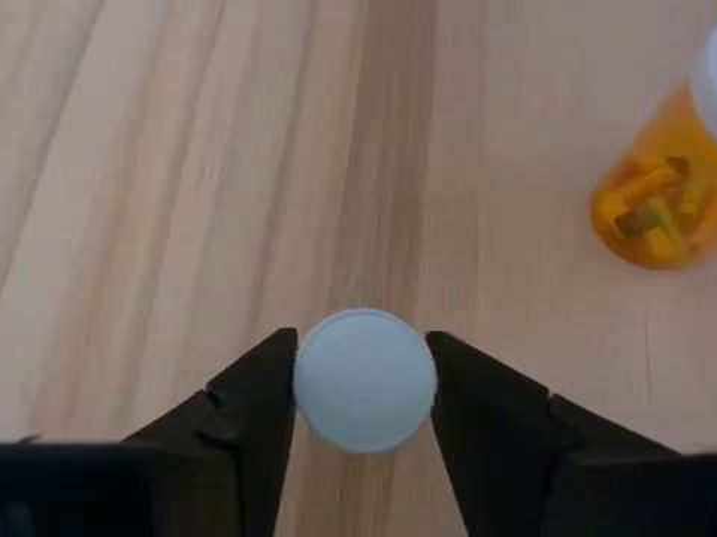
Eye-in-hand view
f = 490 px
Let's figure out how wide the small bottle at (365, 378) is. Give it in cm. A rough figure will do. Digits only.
3
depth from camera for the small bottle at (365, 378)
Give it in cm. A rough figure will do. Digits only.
9
